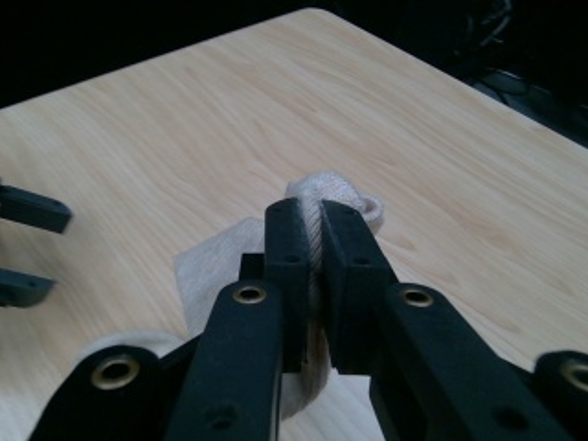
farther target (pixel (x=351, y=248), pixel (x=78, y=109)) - Pixel (x=78, y=109)
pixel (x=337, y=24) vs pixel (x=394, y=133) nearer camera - Pixel (x=394, y=133)
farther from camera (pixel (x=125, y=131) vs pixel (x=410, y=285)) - Pixel (x=125, y=131)
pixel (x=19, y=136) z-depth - 13.3 in
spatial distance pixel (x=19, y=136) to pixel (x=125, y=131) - 3.6 in
